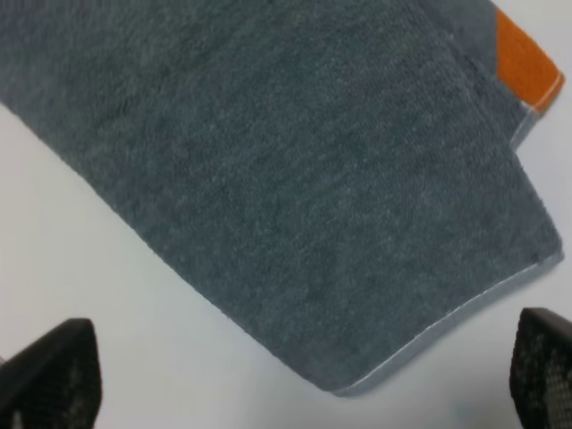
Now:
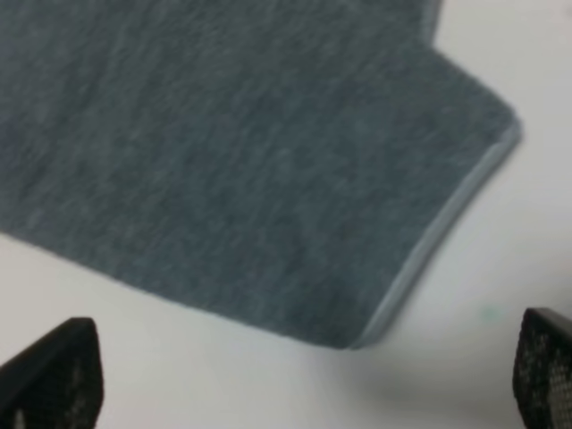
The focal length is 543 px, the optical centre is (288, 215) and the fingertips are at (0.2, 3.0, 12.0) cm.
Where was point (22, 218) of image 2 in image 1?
[85, 145]
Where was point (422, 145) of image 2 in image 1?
[471, 237]
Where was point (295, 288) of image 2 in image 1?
[308, 316]
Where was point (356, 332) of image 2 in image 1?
[346, 380]
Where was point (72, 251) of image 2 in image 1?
[116, 195]
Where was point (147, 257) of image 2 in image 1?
[185, 231]
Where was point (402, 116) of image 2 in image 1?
[464, 205]
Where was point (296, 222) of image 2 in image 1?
[333, 257]
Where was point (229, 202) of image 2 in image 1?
[281, 213]
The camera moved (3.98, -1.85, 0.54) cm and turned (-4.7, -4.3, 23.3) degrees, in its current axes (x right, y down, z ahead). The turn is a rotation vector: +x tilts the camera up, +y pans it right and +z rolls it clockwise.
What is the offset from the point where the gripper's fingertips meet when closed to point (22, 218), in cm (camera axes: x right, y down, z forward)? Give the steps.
Same point in image 1: (85, 145)
Lens distortion: small
Without the rotation = (85, 145) rotated by (4.7, 4.3, -23.3) degrees = (108, 180)
Parallax in x = 108 - 22 = 86 px
Pixels from centre = 108 - 288 = -180 px
Depth = (focal length × move right - pixels from centre × move ahead) / parallax = (543 × 3.98 - (-180) × 0.54) / 86 = (2161.14 - (-97.2)) / 86 = 2258.34 / 86 = 26.3 cm
Right of the camera ≈ -12.7 cm
Down from the camera ≈ 0.2 cm
Offset = (right, down, depth) - fingertips = (-12.7, 0.2, 26.3) - (0.2, 3.0, 12.0) = (-12.9, -2.8, 14.3) cm
If I closed now, would that point be between the fingertips? no
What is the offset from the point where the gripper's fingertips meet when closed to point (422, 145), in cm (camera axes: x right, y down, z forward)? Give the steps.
Same point in image 1: (471, 237)
Lens distortion: small
Without the rotation = (471, 237) rotated by (4.7, 4.3, -23.3) degrees = (502, 108)
Parallax in x = 502 - 422 = 80 px
Pixels from centre = 502 - 288 = 214 px
Depth = (focal length × move right - pixels from centre × move ahead) / parallax = (543 × 3.98 - 214 × 0.54) / 80 = (2161.14 - 115.56) / 80 = 2045.58 / 80 = 25.6 cm
Right of the camera = (x - centre x) × depth / focal length = (422 - 288) × 25.6 / 543 = 6.3 cm
Down from the camera = (y - centre y) × depth / focal length = (145 - 215) × 25.6 / 543 = -3.3 cm
Offset = (right, down, depth) - fingertips = (6.3, -3.3, 25.6) - (0.2, 3.0, 12.0) = (6.1, -6.3, 13.6) cm
If I closed now, would that point be between the fingertips? no
